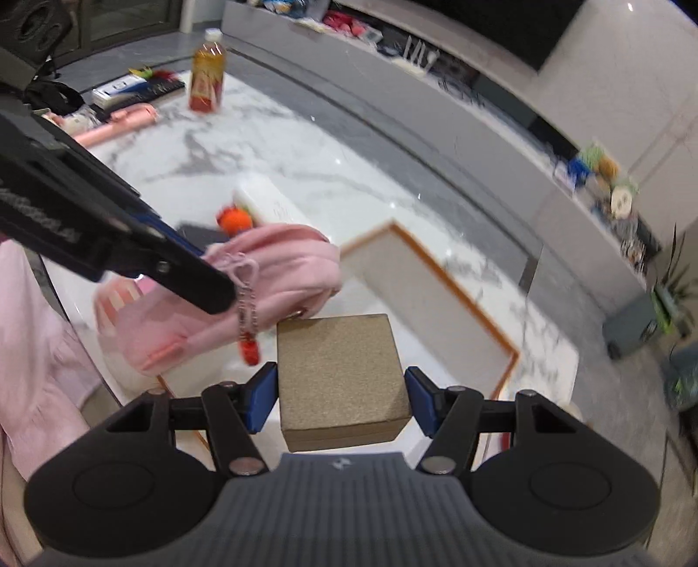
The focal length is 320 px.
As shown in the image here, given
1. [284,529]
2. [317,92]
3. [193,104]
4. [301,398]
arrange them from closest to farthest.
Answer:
[284,529] < [301,398] < [193,104] < [317,92]

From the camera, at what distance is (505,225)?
4.699 feet

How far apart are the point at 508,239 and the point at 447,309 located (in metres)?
1.206

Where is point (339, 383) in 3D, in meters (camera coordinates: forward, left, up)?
(0.123, 0.002, -0.036)

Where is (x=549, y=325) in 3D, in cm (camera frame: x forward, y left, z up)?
(54.7, -39.7, -6.9)

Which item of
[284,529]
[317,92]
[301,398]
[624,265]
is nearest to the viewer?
[284,529]

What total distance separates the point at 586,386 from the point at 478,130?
50.88 inches

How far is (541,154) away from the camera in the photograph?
140.3 centimetres

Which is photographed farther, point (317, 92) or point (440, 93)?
point (317, 92)

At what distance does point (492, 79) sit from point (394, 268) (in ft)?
5.378

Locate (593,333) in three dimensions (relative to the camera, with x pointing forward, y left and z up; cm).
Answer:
(126.7, -122.5, -21.9)

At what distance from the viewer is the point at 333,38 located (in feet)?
4.811

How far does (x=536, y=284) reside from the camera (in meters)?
1.277

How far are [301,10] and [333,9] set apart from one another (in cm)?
21.5

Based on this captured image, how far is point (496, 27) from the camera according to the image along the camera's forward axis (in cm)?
110.6

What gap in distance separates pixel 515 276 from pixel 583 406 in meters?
0.638

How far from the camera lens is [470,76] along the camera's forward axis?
1.435 m

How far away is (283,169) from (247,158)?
69 mm

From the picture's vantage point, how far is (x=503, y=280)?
563mm

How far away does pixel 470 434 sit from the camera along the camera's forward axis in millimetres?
67

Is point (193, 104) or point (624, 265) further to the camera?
point (624, 265)

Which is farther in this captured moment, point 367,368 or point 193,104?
point 193,104

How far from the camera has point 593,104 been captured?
1.083 metres
